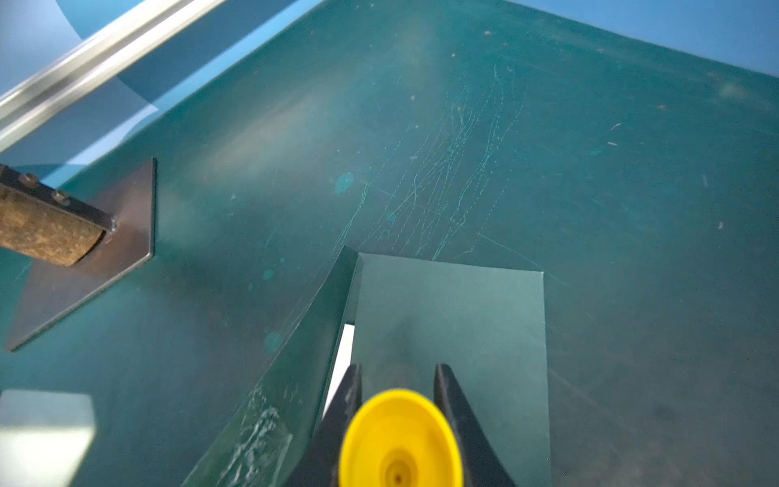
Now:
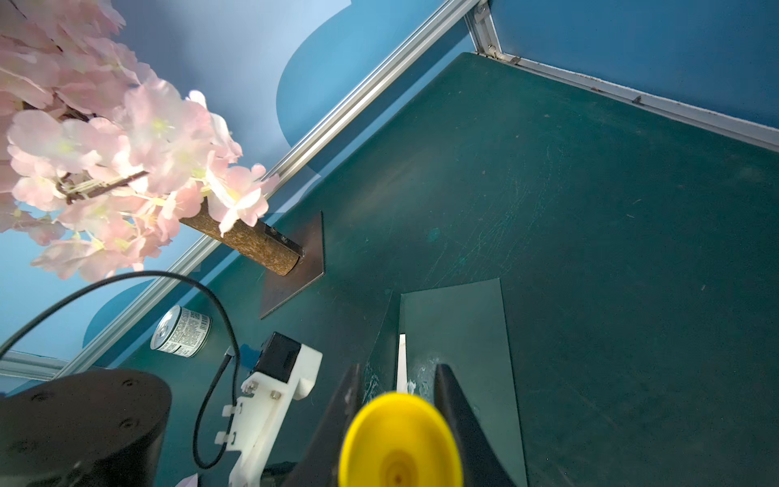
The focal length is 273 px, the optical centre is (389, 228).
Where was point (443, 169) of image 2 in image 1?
[353, 94]
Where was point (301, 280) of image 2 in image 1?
[105, 271]
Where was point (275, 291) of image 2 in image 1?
[49, 294]
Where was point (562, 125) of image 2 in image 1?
[508, 42]
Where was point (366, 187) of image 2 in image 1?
[235, 121]
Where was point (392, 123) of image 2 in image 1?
[276, 39]
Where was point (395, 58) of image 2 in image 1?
out of view
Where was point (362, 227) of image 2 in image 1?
[225, 177]
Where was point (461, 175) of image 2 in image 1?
[380, 101]
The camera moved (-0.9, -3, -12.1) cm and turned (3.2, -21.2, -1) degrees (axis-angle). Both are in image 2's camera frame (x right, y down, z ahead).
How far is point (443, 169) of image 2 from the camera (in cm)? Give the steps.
Match in image 1: (353, 94)
Lens distortion: small, but non-square pixels can throw off triangulation
Depth by eye ≈ 39.7 cm
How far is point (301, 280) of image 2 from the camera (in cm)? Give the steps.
Match in image 1: (105, 271)
Lens distortion: small
Without the rotation = (105, 271) rotated by (-3.2, 21.2, 1) degrees = (260, 272)
Shift in x = 260 − 301 = -41 px
Pixels from centre = 260 − 389 = -129 px
Depth = (focal length × move right − pixels from centre × move ahead) / shift = (273 × (-0.9) − (-129) × (-12.1)) / (-41) = (-245.7 − 1560.9) / (-41) = -1806.6 / (-41) = 44.1 cm
